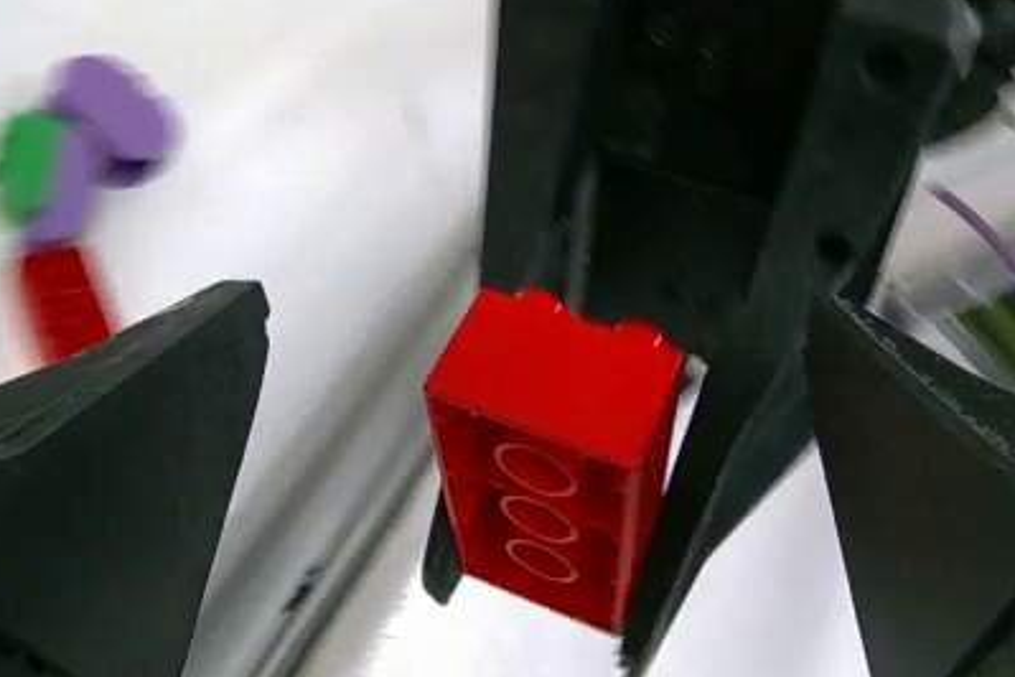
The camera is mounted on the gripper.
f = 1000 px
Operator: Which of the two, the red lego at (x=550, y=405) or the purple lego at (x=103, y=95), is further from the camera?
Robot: the purple lego
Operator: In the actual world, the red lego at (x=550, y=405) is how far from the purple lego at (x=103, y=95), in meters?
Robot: 0.421 meters
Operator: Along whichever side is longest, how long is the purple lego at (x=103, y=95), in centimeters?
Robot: 6.5 centimeters
